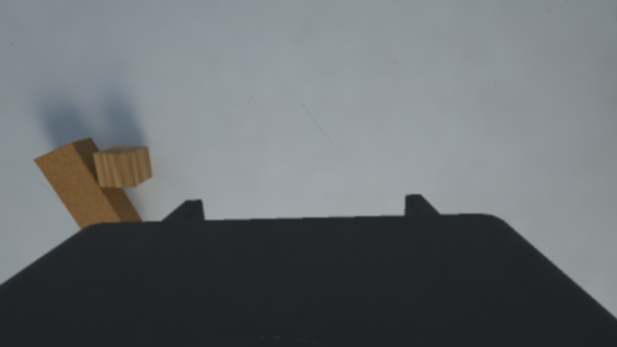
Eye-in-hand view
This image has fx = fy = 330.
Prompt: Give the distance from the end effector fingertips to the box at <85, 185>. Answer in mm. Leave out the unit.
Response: 234

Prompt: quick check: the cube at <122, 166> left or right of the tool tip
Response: left

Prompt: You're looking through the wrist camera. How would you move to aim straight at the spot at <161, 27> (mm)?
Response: 122 to the left and 95 up

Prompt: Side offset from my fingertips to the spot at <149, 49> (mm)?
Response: 134 to the left

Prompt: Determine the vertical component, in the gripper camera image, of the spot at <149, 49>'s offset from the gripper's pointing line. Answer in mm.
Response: 79 up

